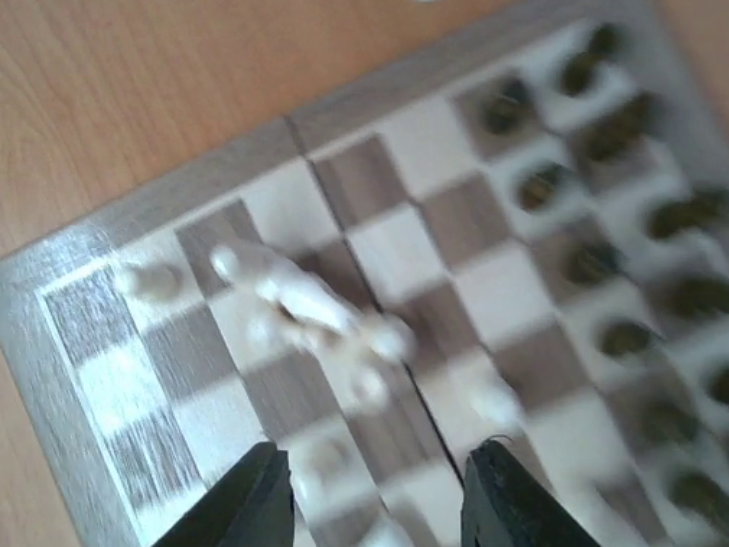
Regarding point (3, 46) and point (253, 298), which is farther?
point (3, 46)

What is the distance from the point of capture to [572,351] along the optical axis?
206 millimetres

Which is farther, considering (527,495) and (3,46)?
(3,46)

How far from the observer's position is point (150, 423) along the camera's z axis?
0.715ft

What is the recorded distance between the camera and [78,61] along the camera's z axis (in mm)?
256

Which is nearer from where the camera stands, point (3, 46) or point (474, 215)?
point (474, 215)

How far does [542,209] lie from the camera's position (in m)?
0.207

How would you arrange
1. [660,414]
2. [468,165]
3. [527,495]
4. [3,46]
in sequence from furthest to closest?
[3,46], [468,165], [660,414], [527,495]

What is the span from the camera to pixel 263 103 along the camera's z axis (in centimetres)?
24.8

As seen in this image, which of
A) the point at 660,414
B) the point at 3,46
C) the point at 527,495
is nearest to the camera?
the point at 527,495

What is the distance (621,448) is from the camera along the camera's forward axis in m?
0.203

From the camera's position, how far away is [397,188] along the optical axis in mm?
215

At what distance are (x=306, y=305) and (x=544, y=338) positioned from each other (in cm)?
8.8

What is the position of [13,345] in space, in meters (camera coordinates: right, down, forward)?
(-0.140, 0.029, 0.225)

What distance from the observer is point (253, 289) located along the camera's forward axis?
0.700ft

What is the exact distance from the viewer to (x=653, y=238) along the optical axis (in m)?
0.206

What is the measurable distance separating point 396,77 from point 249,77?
71 millimetres

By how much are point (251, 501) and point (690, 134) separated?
0.211m

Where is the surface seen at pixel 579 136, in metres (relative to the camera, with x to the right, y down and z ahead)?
(0.081, -0.052, 0.212)

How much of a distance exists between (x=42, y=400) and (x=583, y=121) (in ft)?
0.774

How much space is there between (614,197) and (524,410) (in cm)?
8.6

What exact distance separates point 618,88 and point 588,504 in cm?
15.5

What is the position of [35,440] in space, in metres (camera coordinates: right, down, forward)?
(-0.144, 0.073, 0.246)
